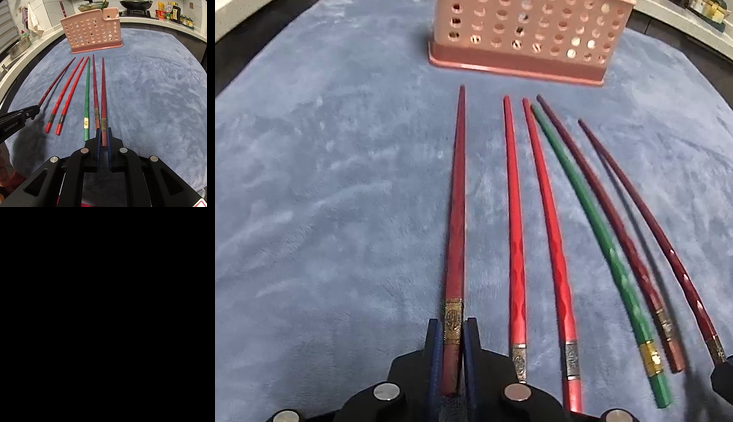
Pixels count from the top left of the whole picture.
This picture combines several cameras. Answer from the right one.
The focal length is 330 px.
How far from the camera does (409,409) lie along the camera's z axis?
67 millimetres

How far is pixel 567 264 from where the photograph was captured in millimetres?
183

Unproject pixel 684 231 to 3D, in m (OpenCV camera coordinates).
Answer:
(0.162, 0.012, 0.216)

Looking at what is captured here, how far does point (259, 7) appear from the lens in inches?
13.55

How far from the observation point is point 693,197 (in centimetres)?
24.3

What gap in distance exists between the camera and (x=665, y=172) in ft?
0.837

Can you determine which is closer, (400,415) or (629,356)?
(400,415)

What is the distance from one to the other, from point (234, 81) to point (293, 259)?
242 mm

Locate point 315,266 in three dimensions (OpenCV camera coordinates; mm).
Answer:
(-83, 28, 158)

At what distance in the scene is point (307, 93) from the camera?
0.246m

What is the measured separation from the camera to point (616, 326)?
164 millimetres

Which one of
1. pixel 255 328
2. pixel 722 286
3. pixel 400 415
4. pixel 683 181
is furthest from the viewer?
pixel 683 181

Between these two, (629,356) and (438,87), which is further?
(438,87)

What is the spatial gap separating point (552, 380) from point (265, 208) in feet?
0.625

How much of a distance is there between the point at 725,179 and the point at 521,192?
0.817 ft

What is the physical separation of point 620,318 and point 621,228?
0.202 feet

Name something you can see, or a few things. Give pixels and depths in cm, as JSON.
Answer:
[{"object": "blue-covered desk", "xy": [264, 215], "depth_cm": 17.0}, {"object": "dark red chopstick", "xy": [456, 215], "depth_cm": 18.7}]

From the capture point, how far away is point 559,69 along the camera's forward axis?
0.994 feet
